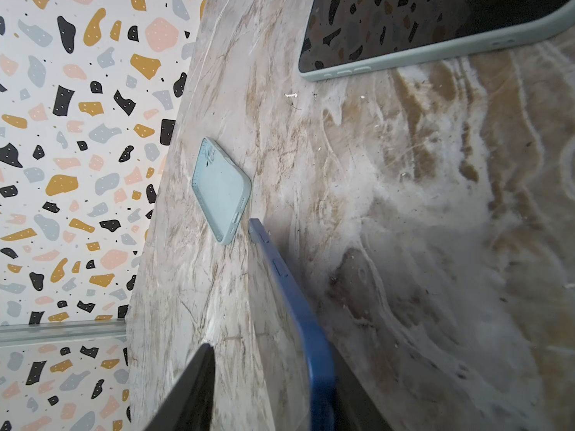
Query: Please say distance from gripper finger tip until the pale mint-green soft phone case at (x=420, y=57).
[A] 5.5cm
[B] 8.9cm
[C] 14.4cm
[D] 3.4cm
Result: C
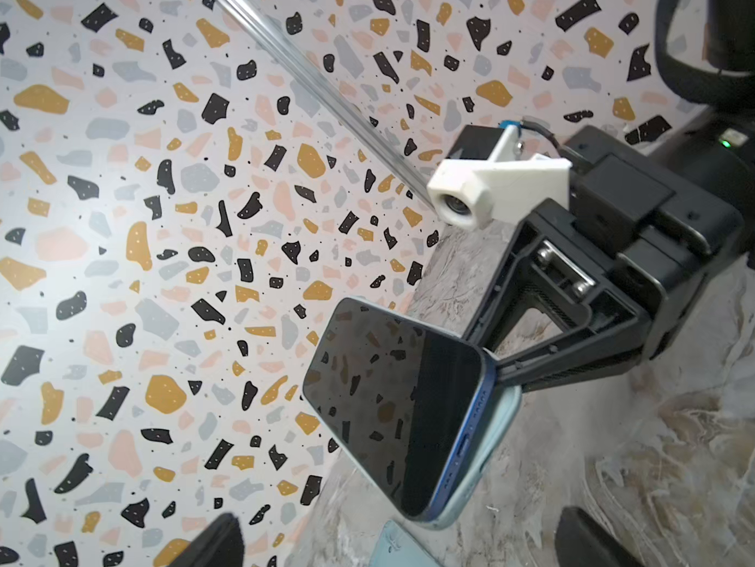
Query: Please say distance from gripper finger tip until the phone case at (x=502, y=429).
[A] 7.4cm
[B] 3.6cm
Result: A
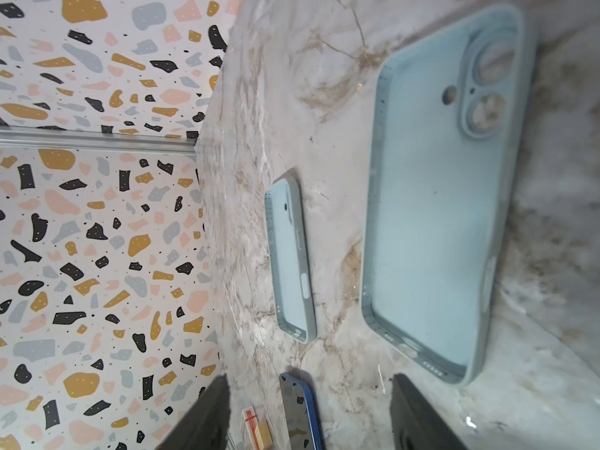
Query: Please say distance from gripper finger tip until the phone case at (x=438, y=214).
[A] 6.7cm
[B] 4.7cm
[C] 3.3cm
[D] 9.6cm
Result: D
